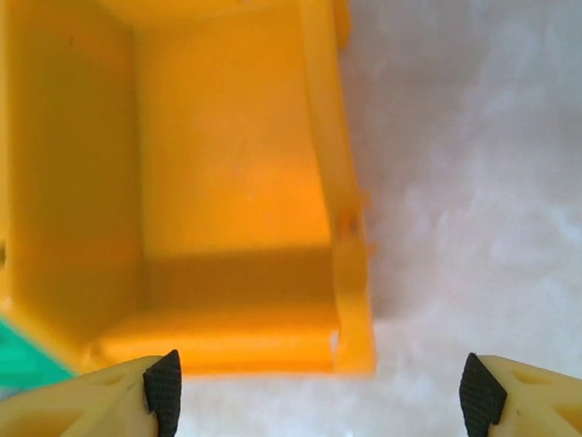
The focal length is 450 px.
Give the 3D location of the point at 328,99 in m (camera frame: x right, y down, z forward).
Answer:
(0.011, -0.035, 0.131)

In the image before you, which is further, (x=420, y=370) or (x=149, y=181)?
(x=149, y=181)

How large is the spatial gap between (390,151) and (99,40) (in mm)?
138

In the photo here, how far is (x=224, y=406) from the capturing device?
0.215m

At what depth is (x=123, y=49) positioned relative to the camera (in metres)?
0.218

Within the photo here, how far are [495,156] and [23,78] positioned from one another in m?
0.187

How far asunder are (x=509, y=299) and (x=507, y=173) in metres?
0.054

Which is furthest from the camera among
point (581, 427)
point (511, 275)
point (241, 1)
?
point (241, 1)

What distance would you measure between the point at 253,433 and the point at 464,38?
206 millimetres

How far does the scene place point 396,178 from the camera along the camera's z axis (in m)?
0.200

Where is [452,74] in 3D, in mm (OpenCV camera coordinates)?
(73, -65, 196)

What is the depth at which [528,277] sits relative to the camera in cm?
18.5

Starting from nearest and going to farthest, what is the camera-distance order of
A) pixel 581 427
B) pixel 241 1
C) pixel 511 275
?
pixel 581 427
pixel 511 275
pixel 241 1

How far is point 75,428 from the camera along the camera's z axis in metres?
0.065

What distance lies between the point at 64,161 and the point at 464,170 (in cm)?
16.5

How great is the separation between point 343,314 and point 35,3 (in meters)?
0.158

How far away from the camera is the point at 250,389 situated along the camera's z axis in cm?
21.2

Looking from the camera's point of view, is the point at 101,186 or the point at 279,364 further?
the point at 101,186

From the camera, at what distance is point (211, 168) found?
21.8 cm

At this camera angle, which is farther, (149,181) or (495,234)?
(149,181)

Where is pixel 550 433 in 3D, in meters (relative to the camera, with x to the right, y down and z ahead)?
(0.035, 0.029, 0.059)

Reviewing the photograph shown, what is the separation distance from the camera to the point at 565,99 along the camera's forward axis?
0.604 feet

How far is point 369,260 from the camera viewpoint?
0.201 meters
